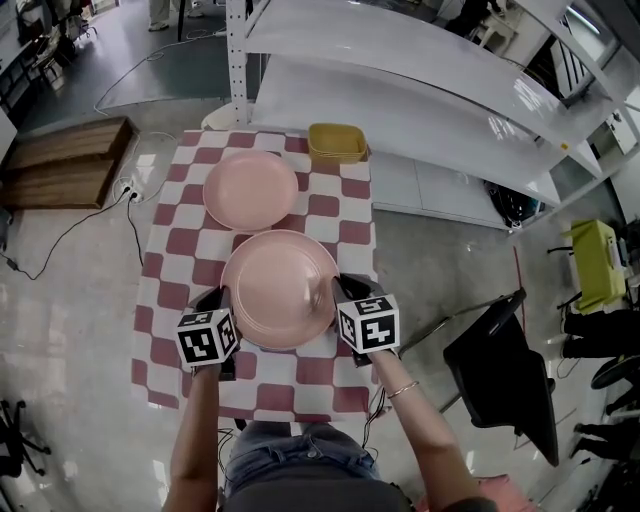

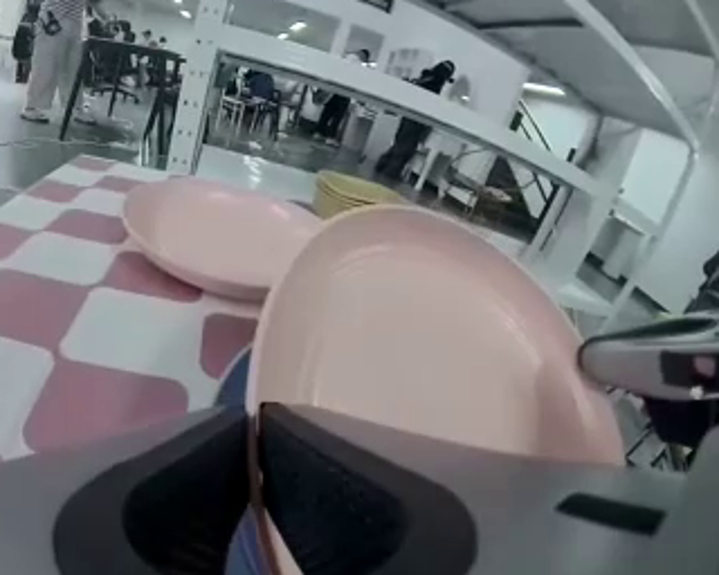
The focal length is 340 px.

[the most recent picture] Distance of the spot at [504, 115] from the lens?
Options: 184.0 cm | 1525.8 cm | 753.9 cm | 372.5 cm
372.5 cm
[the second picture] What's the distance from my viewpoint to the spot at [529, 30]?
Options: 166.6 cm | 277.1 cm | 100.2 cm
100.2 cm
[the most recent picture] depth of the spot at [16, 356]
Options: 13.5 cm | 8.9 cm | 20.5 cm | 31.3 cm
13.5 cm
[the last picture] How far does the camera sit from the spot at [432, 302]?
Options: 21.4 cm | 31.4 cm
21.4 cm
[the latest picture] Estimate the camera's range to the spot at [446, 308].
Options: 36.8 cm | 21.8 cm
21.8 cm
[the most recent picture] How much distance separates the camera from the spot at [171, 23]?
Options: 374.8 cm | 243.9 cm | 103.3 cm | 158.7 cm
374.8 cm
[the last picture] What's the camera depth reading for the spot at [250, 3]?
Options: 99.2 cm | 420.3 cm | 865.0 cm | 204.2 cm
420.3 cm
